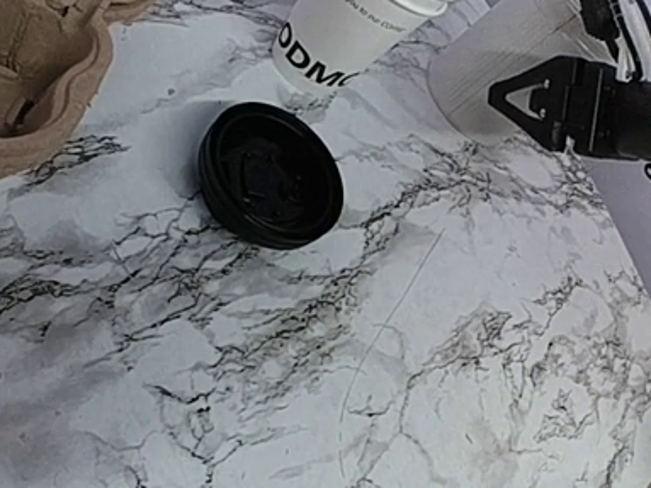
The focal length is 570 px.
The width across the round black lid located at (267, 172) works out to 87 mm.
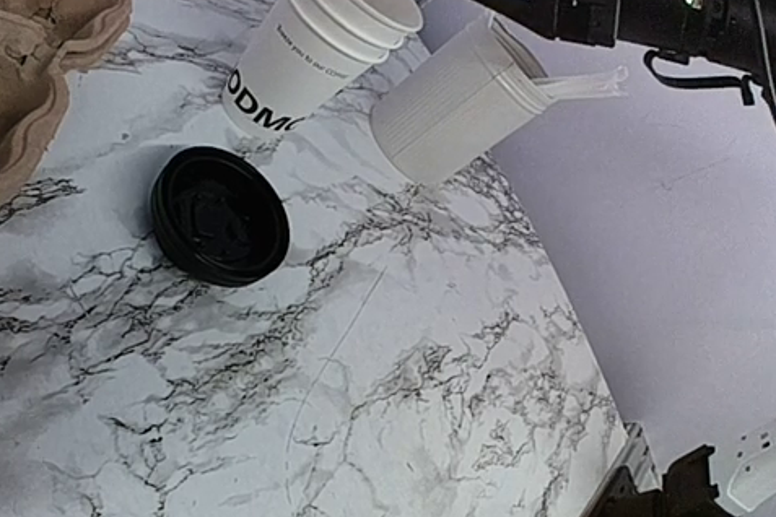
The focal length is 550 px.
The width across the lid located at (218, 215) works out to 87 mm.
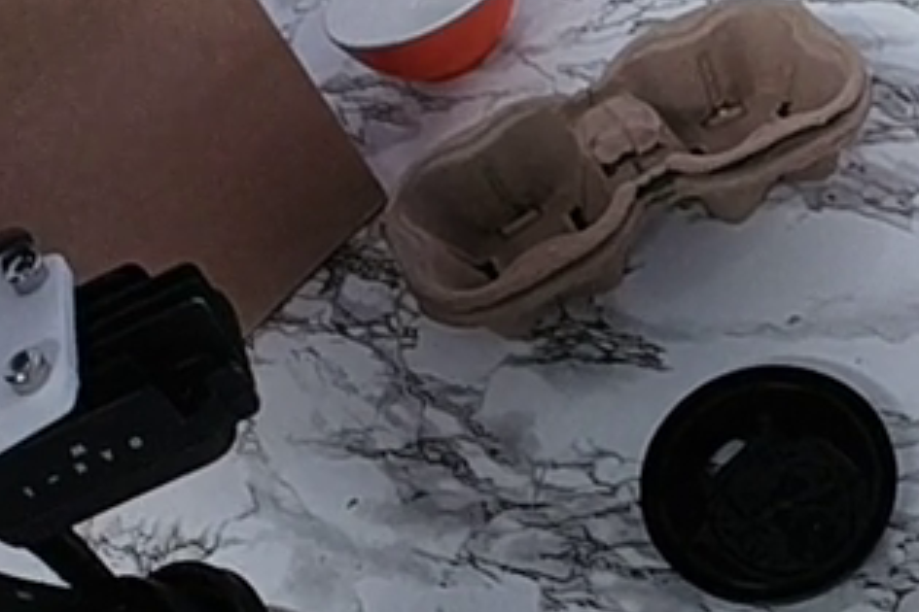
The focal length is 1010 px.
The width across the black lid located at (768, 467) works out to 88 mm.
